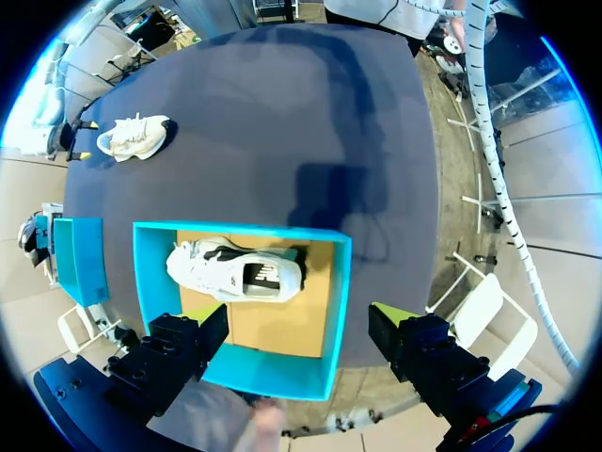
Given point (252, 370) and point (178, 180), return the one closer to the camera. point (252, 370)
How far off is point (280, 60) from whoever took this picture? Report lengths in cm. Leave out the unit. 37.6
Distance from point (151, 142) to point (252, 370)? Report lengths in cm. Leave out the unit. 59.2
